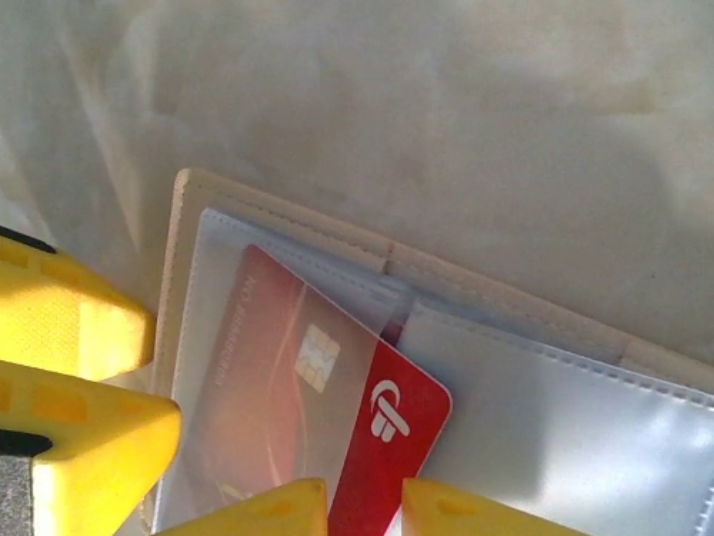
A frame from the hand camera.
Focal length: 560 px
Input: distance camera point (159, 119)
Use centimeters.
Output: 14.9 cm
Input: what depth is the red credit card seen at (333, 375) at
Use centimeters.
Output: 11.0 cm
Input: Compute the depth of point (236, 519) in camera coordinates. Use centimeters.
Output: 7.4 cm
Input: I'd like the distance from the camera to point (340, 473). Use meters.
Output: 0.104 m
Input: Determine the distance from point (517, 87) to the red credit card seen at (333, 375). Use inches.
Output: 2.4 in
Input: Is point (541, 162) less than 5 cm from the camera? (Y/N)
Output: N
